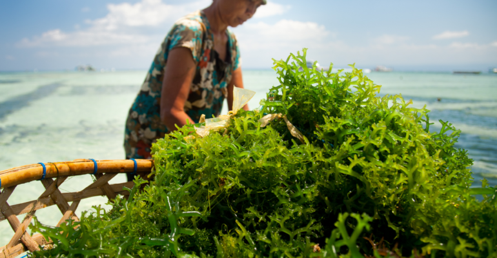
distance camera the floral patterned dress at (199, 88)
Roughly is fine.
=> Approx. 65 inches.
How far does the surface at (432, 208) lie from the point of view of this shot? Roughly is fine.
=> Approx. 27 inches.
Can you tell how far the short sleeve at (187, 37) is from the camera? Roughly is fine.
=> Approx. 57 inches.
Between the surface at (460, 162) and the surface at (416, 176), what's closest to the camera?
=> The surface at (416, 176).
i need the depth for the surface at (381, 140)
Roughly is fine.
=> Approx. 30 inches.
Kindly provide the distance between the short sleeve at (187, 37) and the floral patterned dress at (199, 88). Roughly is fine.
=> Approx. 12 inches.
